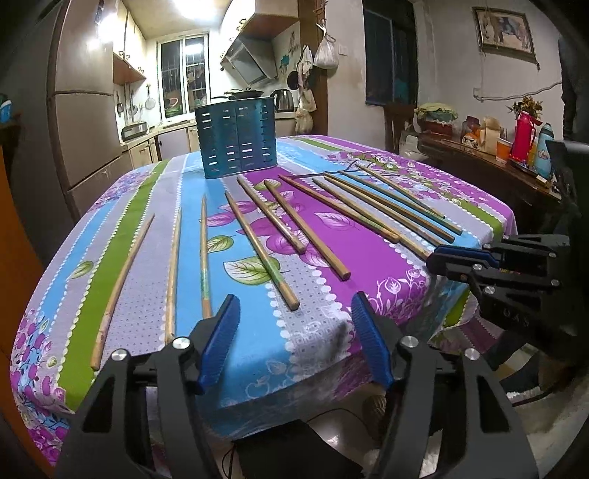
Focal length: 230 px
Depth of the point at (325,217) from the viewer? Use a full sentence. From the lens, the point at (325,217) is about 241 millimeters away.
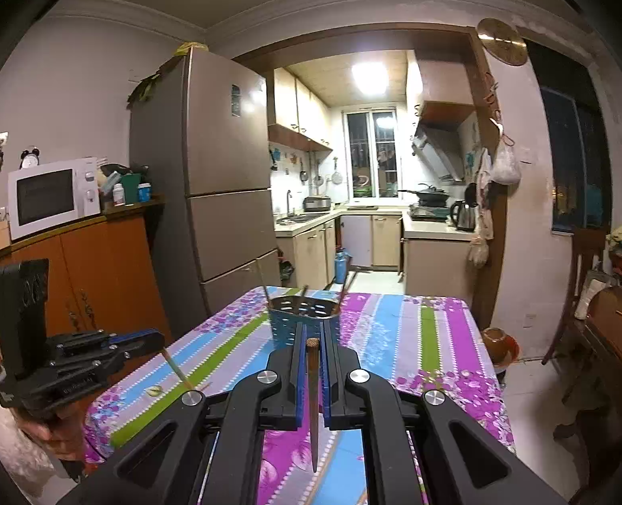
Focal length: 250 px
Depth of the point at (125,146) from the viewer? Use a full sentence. From the lens, the point at (125,146) is about 996 millimeters away.
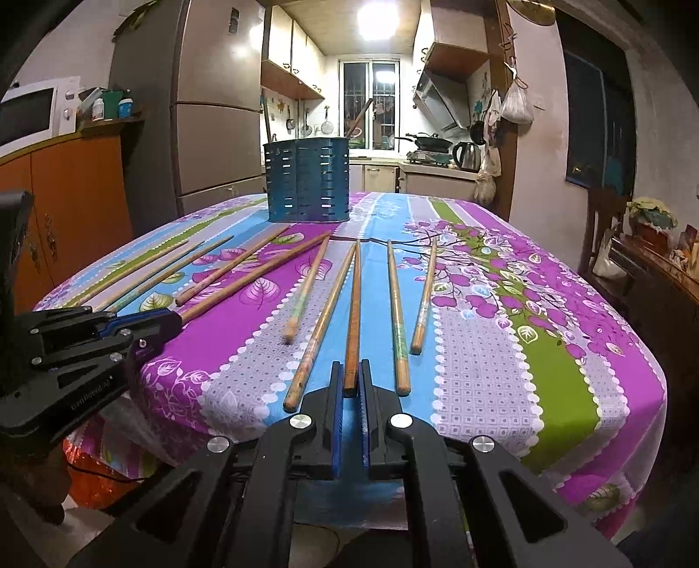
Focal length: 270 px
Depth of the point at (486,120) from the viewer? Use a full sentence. From the lens, the point at (486,120) is about 1080 millimeters away.
